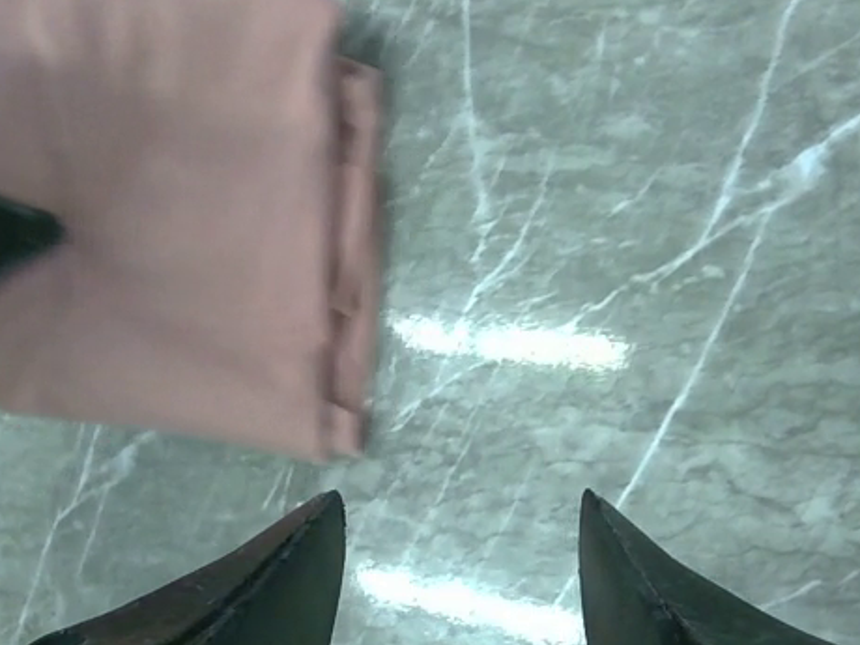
Question: teleop check: sideways distance from claw to the pink cloth located at (184,116)? Report lengths in m.
Answer: 0.14 left

Question: Please tell me the depth of the pink cloth located at (184,116) as seen from the camera. Report lengths in m. Leave out the unit.
Answer: 0.35

